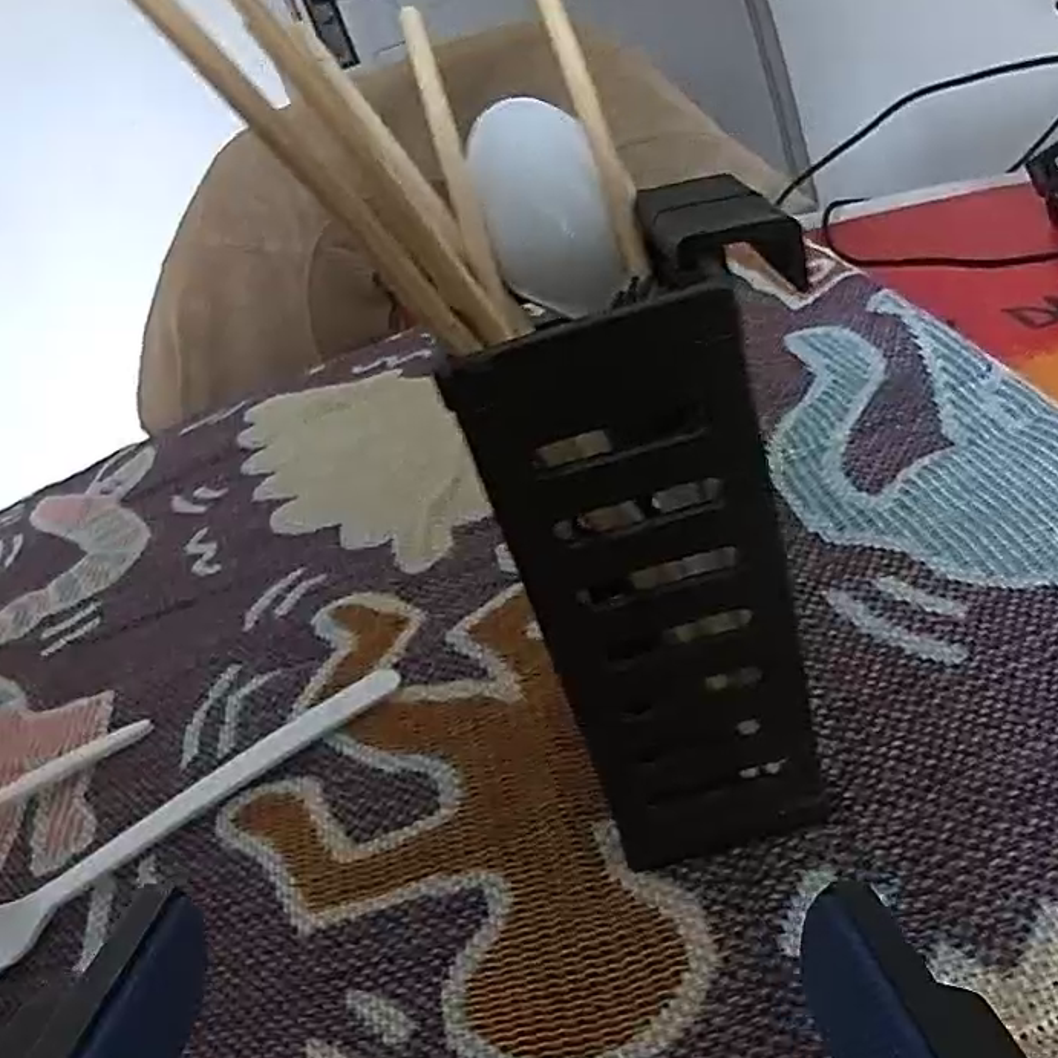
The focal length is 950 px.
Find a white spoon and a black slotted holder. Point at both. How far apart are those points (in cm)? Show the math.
White spoon: pixel (6, 933), depth ≈ 24.9 cm
Black slotted holder: pixel (610, 435), depth ≈ 14.0 cm
Offset in the image plane ≈ 20.4 cm
Depth offset = 24.9 - 14.0 = 10.9 cm
Distance = √(offset in the image plane² + depth offset²) = √(20.4² + 10.9²) = 23.1 cm
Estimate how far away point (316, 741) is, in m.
0.273
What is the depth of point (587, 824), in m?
0.218
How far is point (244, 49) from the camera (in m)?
1.368
